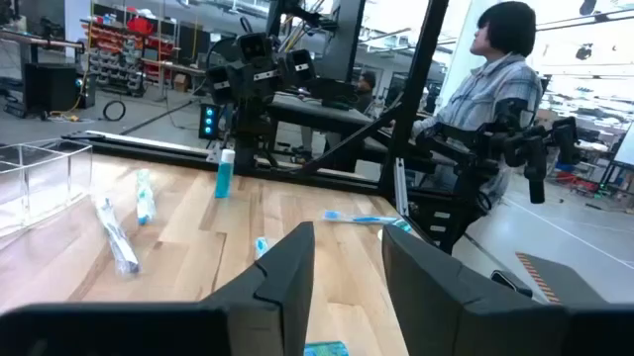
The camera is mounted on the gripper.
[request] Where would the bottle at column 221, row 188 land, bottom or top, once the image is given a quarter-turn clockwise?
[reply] top
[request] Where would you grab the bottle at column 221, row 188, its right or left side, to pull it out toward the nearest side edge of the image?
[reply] left
